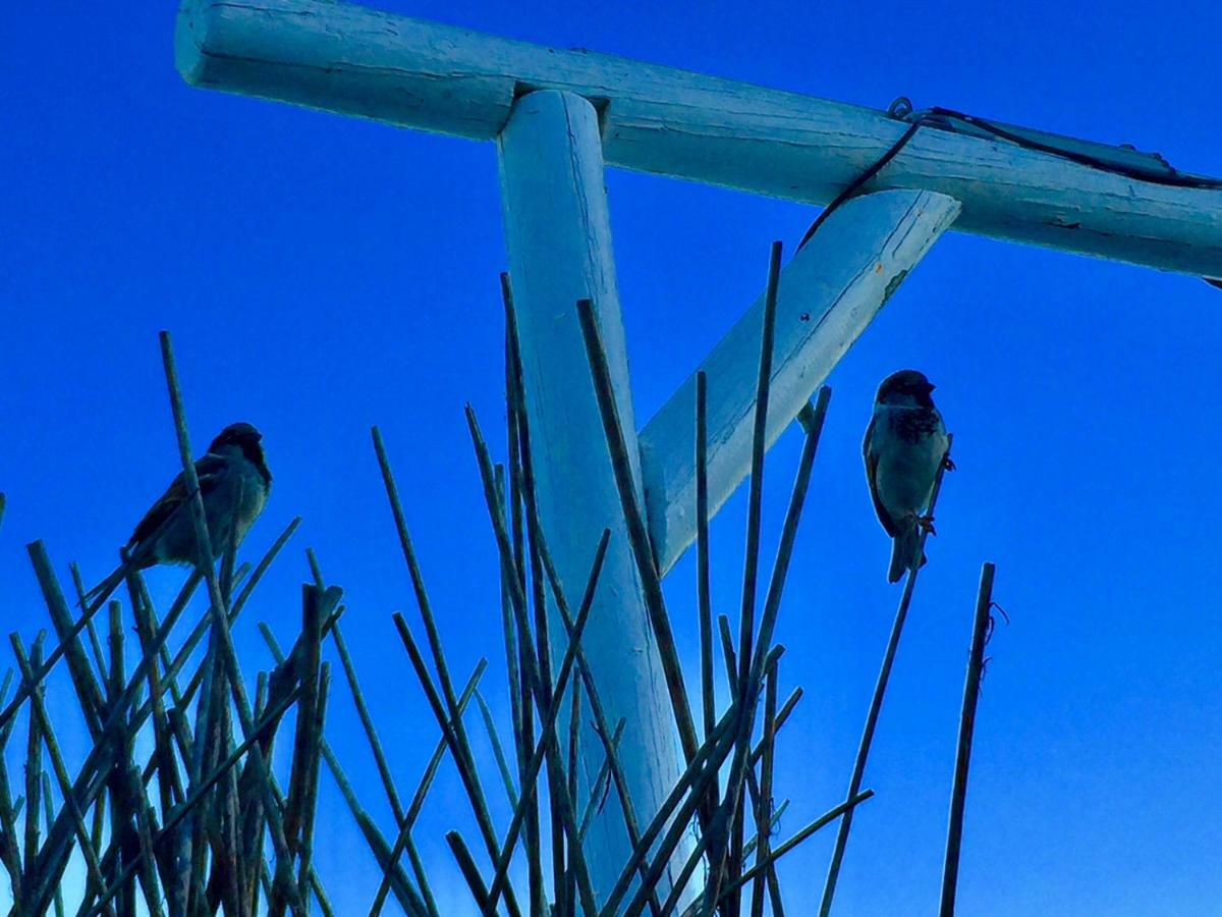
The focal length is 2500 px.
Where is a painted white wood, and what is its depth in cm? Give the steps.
Pixel: (576, 439)
Edges: (540, 97), (607, 892)
Span in the image = √((607 − 540)² + (892 − 97)²) = 798 px
True span ≈ 65.5 cm
Depth = focal length × true span / span in the image = 2500 × 65.5 / 798 = 205.2 cm
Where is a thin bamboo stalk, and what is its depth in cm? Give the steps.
Pixel: (635, 527)
Edges: (580, 300), (690, 758)
Span in the image = √((690 − 580)² + (758 − 300)²) = 471 px
True span ≈ 29.3 cm
Depth = focal length × true span / span in the image = 2500 × 29.3 / 471 = 155.5 cm
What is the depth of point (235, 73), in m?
2.122
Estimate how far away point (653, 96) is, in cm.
226.8
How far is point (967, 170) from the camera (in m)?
2.435
